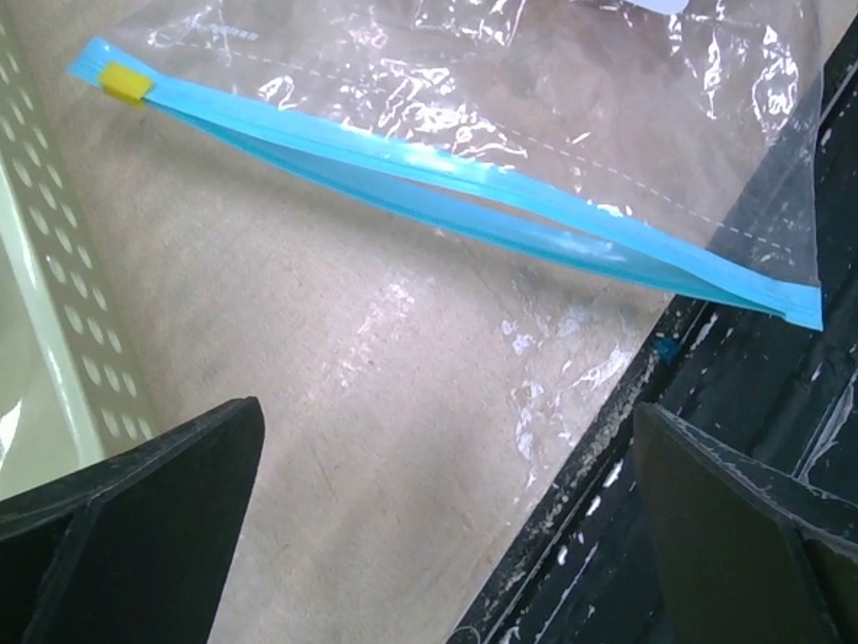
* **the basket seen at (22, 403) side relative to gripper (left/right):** Left.
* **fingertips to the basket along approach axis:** 3.3 cm.
